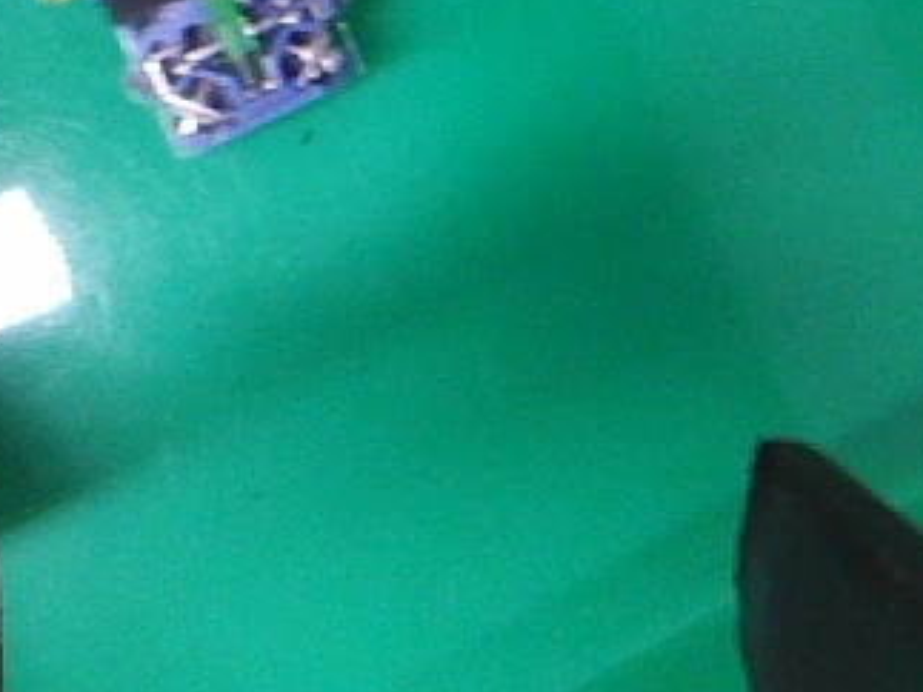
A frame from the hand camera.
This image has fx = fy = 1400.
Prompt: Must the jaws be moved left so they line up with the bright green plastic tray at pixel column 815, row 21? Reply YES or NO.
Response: NO

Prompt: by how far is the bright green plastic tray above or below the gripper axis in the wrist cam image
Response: 0.008 m up

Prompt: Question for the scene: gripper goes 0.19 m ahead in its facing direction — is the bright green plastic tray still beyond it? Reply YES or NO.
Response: NO

